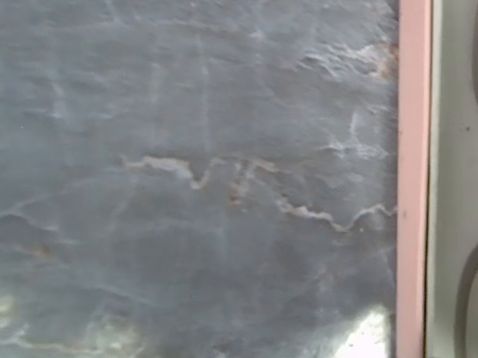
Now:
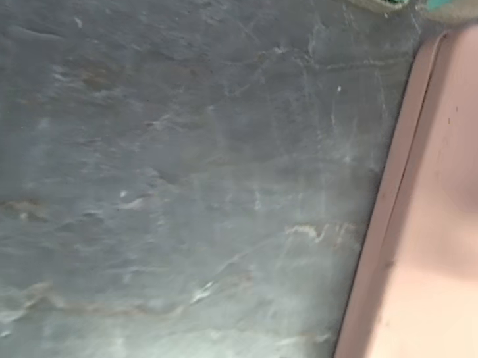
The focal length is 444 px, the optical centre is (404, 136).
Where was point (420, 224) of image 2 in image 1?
moved
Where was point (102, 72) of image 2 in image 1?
out of view
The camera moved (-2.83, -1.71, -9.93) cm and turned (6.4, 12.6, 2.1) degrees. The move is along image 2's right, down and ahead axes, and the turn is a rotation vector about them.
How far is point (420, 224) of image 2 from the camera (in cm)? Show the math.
Same point in image 1: it moved, so can't triangulate
Estimated depth: about 17.5 cm
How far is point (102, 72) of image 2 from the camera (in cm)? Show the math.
Same point in image 1: out of view, so can't triangulate
Estimated depth: about 14.5 cm
